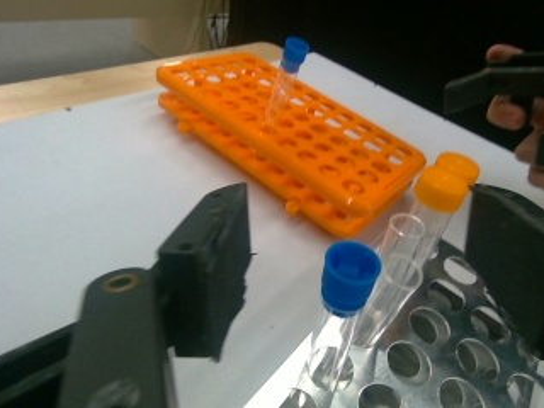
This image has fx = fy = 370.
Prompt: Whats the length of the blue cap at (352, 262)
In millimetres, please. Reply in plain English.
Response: Around 22 mm, longest side.

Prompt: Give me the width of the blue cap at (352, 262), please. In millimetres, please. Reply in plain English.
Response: My estimate is 14 mm.

